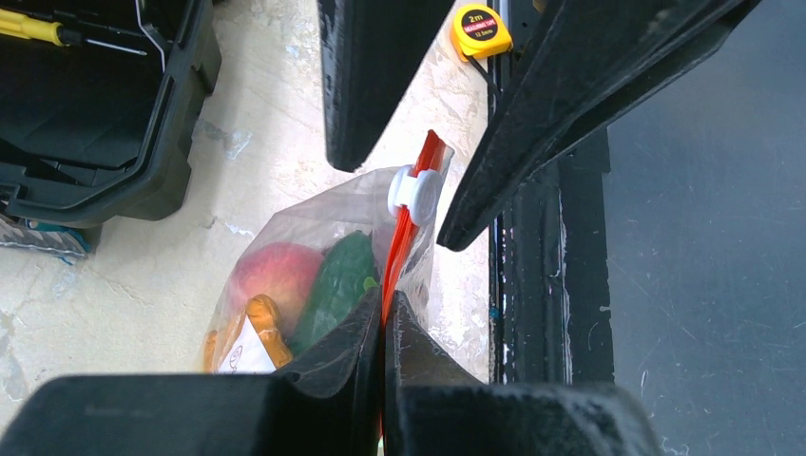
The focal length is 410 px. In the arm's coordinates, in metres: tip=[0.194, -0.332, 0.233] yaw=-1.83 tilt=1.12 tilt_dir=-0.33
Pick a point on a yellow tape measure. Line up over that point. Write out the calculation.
Yellow tape measure: at (480, 31)
Spot straight below the gripper: (358, 324)
Gap right in the image ≈ 0.115 m
Gap up in the image ≈ 0.303 m
Image right, in the arm's axes = (cos(yaw), sin(yaw)) = (cos(-1.83), sin(-1.83)) = (-0.256, -0.967)
Image up, in the arm's axes = (-sin(yaw), cos(yaw)) = (0.967, -0.256)
Move = gap right * image right + gap up * image up = 0.115 * (-0.256, -0.967) + 0.303 * (0.967, -0.256) = (0.264, -0.189) m
Target = tip + move = (0.194, -0.332) + (0.264, -0.189) = (0.458, -0.521) m
Distance to move = sqrt(0.264^2 + (-0.189)^2) = 0.325 m
Lined up before the move (within 0.02 m)? 0.325 >= 0.02, so no
